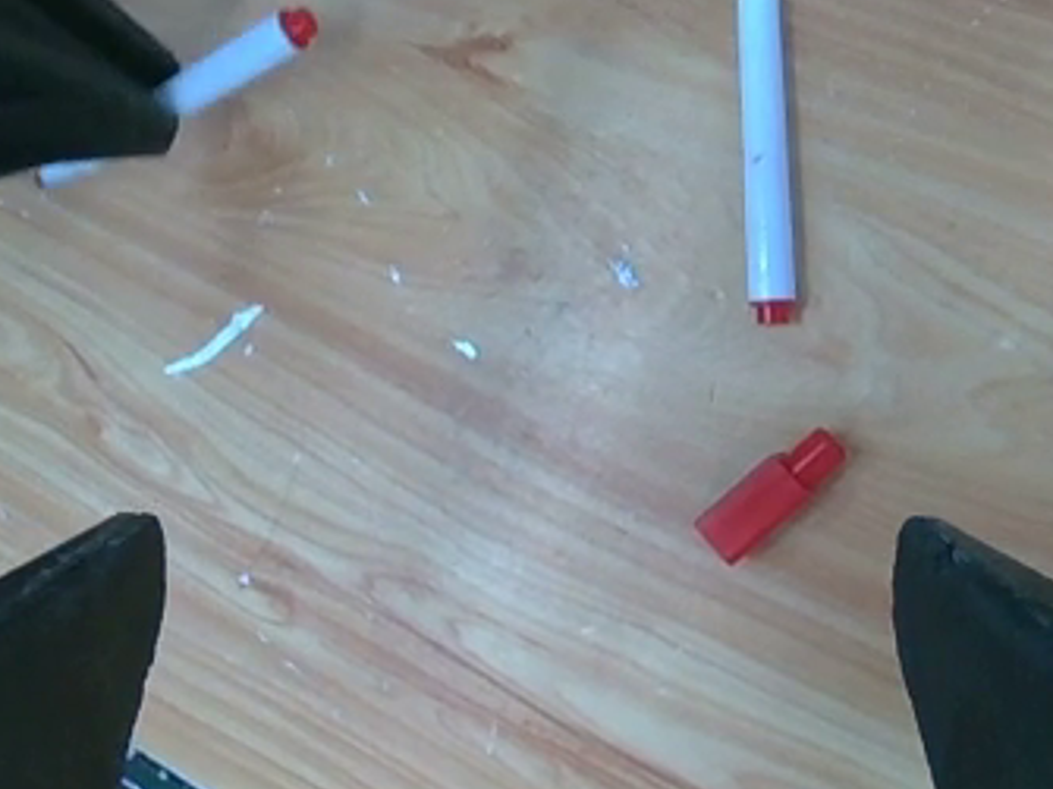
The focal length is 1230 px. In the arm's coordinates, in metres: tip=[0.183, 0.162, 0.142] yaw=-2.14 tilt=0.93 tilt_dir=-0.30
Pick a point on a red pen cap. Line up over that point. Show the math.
Red pen cap: pixel (755, 507)
Where the gripper would land: (707, 480)
Error right in the image ≈ 0.013 m
Error up in the image ≈ -0.005 m
Image right, in the arm's axes = (cos(yaw), sin(yaw)) = (cos(-2.14), sin(-2.14)) = (-0.539, -0.842)
Image up, in the arm's axes = (-sin(yaw), cos(yaw)) = (0.842, -0.539)
Move = error right × image right + error up × image up = 0.013 × (-0.539, -0.842) + (-0.005) × (0.842, -0.539) = (-0.011, -0.008) m
Target = tip + move = (0.183, 0.162) + (-0.011, -0.008) = (0.172, 0.154) m
Length of the move = √((-0.011)² + (-0.008)²) = 0.014 m
Lined up before moving (within 0.02 m)? 0.014 < 0.02, so yes
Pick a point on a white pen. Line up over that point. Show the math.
White pen: pixel (765, 92)
Where the gripper would land: (707, 480)
Error right in the image ≈ 0.015 m
Error up in the image ≈ 0.083 m
Image right, in the arm's axes = (cos(yaw), sin(yaw)) = (cos(-2.14), sin(-2.14)) = (-0.539, -0.842)
Image up, in the arm's axes = (-sin(yaw), cos(yaw)) = (0.842, -0.539)
Move = error right × image right + error up × image up = 0.015 × (-0.539, -0.842) + 0.083 × (0.842, -0.539) = (0.062, -0.057) m
Target = tip + move = (0.183, 0.162) + (0.062, -0.057) = (0.245, 0.105) m
Length of the move = √(0.062² + (-0.057)²) = 0.084 m
Lined up before moving (within 0.02 m)? 0.084 ≥ 0.02, so no
